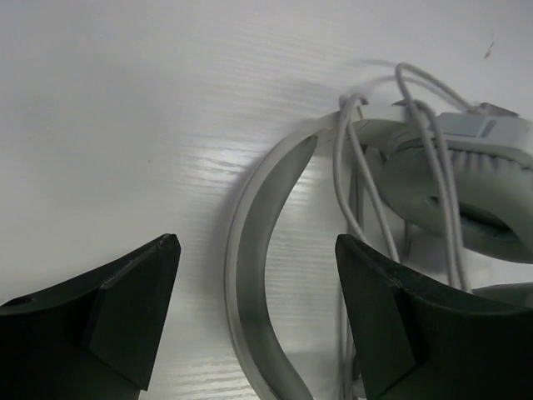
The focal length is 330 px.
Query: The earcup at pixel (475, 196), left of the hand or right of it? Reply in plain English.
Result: Should be right.
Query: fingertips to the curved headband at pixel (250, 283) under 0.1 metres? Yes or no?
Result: yes
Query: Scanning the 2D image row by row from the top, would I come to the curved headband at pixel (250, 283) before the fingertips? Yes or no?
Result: No.
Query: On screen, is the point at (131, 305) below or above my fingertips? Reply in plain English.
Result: The point at (131, 305) appears below the fingertips in the picture.
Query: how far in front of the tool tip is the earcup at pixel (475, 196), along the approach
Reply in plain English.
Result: Around 0.019 metres forward.
